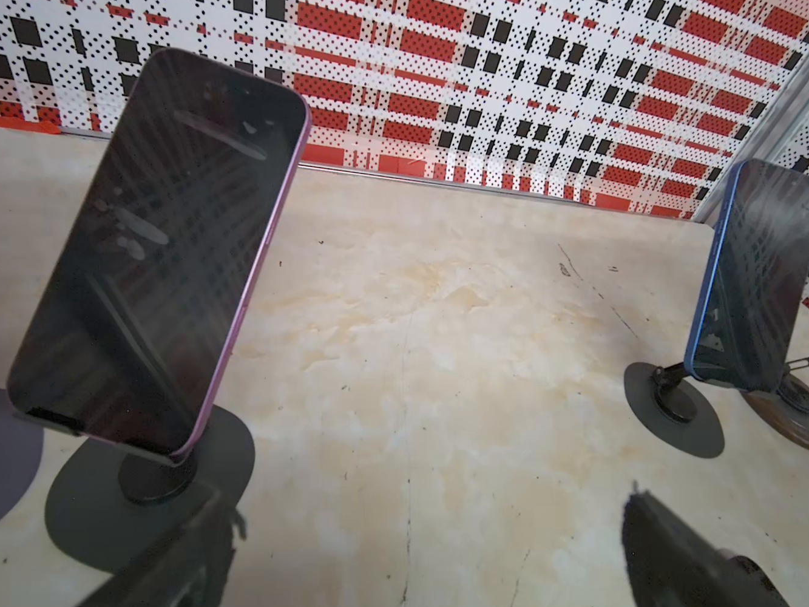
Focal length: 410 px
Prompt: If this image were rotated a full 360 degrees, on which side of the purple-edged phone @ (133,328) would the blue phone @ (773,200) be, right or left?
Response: right

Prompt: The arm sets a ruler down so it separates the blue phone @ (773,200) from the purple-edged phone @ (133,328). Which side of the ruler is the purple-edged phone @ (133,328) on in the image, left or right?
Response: left

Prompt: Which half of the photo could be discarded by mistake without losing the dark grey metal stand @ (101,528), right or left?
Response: right

